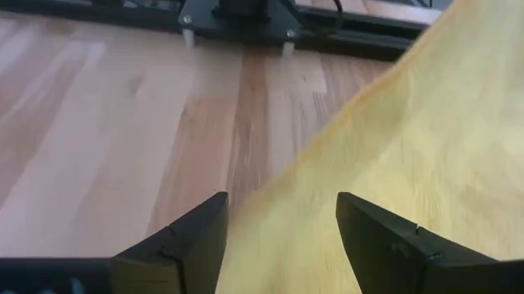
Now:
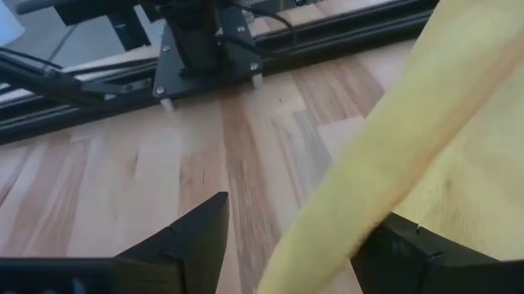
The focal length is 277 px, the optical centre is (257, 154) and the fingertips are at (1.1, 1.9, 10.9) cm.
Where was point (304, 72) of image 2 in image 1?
[334, 60]
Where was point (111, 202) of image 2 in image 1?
[101, 114]
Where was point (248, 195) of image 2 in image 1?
[249, 155]
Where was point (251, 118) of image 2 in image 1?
[270, 84]
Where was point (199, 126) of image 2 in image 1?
[215, 72]
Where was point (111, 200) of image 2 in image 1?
[101, 111]
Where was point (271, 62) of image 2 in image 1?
[307, 37]
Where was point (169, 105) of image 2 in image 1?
[191, 39]
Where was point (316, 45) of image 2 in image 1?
[353, 37]
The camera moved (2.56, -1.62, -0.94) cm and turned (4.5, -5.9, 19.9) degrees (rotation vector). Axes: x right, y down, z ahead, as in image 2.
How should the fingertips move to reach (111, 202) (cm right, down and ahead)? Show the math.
In image 1: (101, 114)
Lens distortion: small
Without the rotation = (101, 114) rotated by (-4.5, 5.9, -19.9) degrees = (136, 185)
Parallax in x = 136 - 111 = 25 px
Pixels from centre = 136 - 257 = -121 px
Depth = (focal length * move right - pixels from centre * move ahead) / parallax = (277 * 2.56 - (-121) * (-0.94)) / 25 = (709.12 - 113.74) / 25 = 595.38 / 25 = 23.8 cm
Right of the camera ≈ -12.7 cm
Down from the camera ≈ 4.2 cm
Offset = (right, down, depth) - fingertips = (-12.7, 4.2, 23.8) - (1.1, 1.9, 10.9) = (-13.8, 2.3, 12.9) cm
Between the fingers? no
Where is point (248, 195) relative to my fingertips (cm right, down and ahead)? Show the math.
In image 1: (249, 155)
Lens distortion: small
Without the rotation = (249, 155) rotated by (-4.5, 5.9, -19.9) degrees = (282, 174)
Parallax in x = 282 - 248 = 34 px
Pixels from centre = 282 - 257 = 25 px
Depth = (focal length * move right - pixels from centre * move ahead) / parallax = (277 * 2.56 - 25 * (-0.94)) / 34 = (709.12 - (-23.5)) / 34 = 732.62 / 34 = 21.5 cm
Right of the camera = (x - centre x) * depth / focal length = (248 - 257) * 21.5 / 277 = -0.7 cm
Down from the camera = (y - centre y) * depth / focal length = (195 - 154) * 21.5 / 277 = 3.2 cm
Offset = (right, down, depth) - fingertips = (-0.7, 3.2, 21.5) - (1.1, 1.9, 10.9) = (-1.8, 1.3, 10.6) cm
Between the fingers? no
